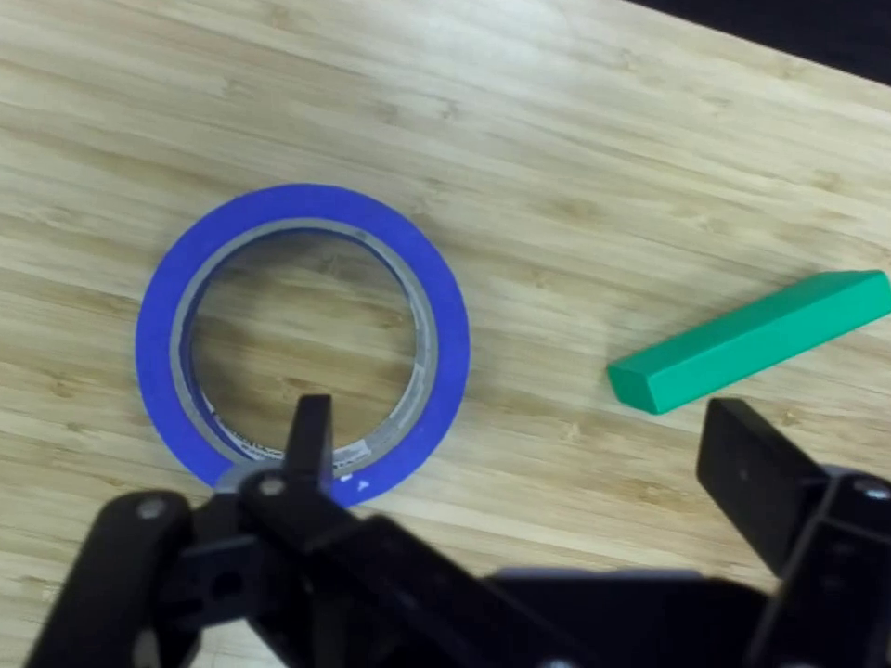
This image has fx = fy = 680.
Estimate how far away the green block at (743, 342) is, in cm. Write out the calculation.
Physical size: about 9.5 cm
Edge pixels: (617, 397), (888, 279)
Size in the image = sqrt((888 - 617)^2 + (397 - 279)^2) = 296 px
Distance = focal length * physical size / size in the image = 680 * 9.5 / 296 = 21.8 cm
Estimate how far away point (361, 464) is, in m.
0.21
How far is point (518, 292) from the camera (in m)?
0.24
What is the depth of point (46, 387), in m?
0.22
